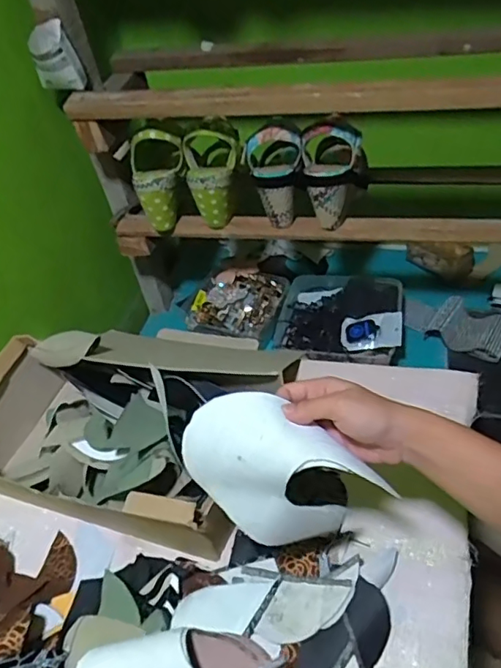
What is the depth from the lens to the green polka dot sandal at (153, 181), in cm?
80.7
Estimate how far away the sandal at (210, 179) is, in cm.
80.1
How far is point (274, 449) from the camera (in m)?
0.419
